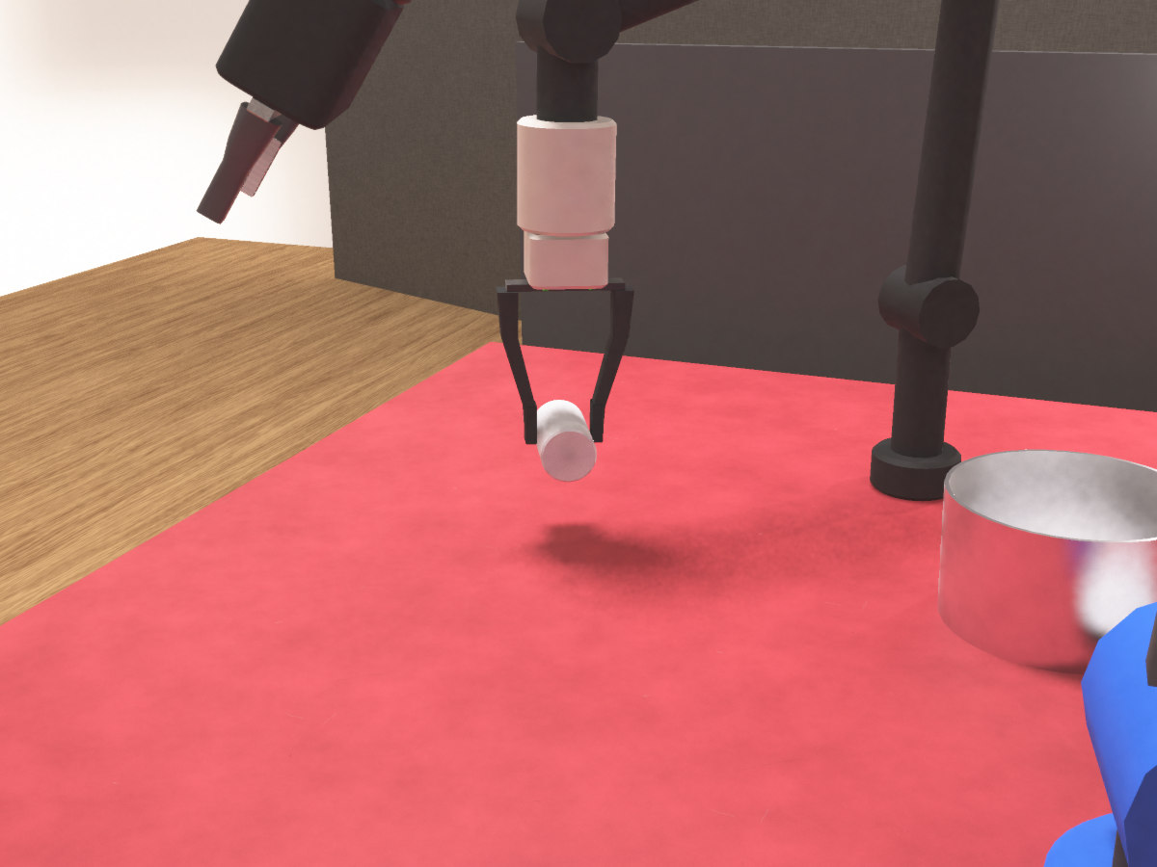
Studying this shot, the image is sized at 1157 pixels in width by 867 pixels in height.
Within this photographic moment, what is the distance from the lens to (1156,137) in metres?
1.428

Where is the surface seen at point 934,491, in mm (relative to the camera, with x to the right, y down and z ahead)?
(303, 50, 1176)

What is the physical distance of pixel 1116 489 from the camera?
101.0 cm

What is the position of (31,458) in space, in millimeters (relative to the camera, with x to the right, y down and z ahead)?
(-1532, 69, 3877)

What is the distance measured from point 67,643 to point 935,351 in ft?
2.331

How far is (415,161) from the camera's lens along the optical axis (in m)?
5.433

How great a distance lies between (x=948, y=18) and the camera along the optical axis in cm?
107.7

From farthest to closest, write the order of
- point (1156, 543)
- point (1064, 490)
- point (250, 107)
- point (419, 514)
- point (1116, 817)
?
point (419, 514) > point (1064, 490) > point (1156, 543) > point (1116, 817) > point (250, 107)

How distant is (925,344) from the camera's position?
3.771 ft

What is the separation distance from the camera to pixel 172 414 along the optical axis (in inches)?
166.49

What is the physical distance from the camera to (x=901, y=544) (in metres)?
1.097

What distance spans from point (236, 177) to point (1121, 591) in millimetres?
612

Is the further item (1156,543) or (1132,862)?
(1156,543)

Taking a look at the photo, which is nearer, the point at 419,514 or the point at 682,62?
the point at 419,514

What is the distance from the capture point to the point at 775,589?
102.3 cm

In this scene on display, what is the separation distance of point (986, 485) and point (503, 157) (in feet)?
13.965

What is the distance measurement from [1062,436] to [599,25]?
0.653 meters
